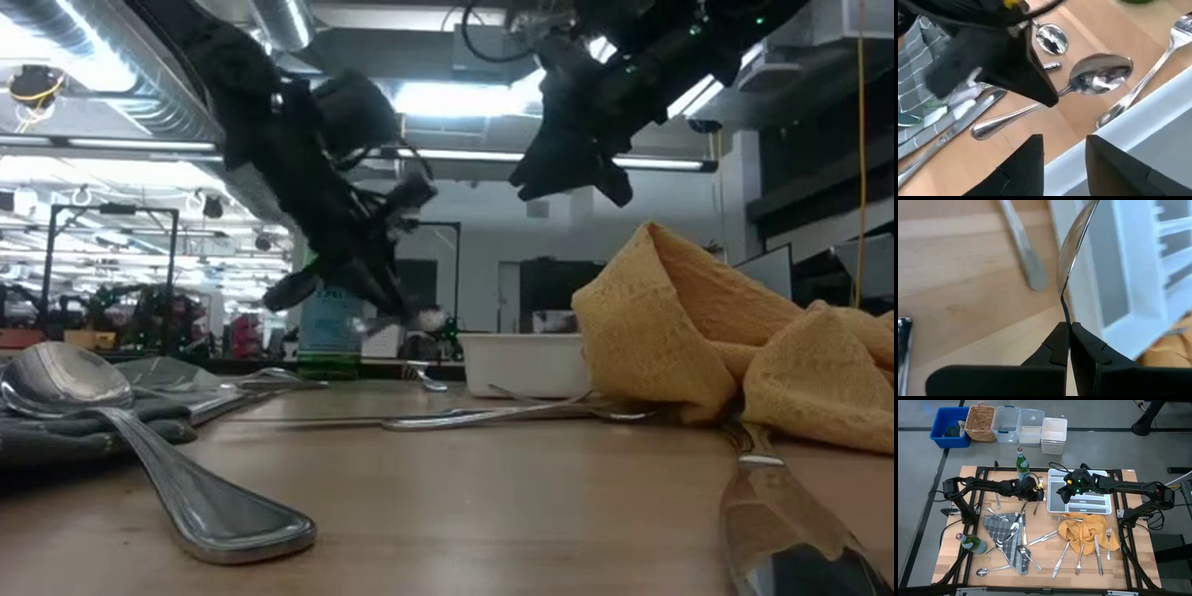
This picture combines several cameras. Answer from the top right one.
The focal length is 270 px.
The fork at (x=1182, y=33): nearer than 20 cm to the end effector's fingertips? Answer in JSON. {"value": false}
